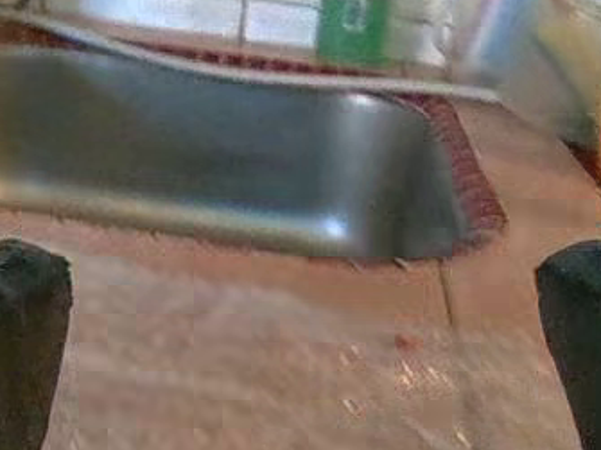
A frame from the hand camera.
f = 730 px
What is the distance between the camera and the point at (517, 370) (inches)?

9.4 inches, roughly.

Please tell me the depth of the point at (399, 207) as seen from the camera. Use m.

Around 0.542 meters.

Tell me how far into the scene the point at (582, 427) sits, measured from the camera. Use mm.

Depth: 95 millimeters.

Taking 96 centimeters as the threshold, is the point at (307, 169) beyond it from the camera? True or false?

false

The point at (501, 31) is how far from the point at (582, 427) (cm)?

Roughly 51.1 centimeters.

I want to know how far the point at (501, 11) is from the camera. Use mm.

It's roughly 556 millimeters from the lens.

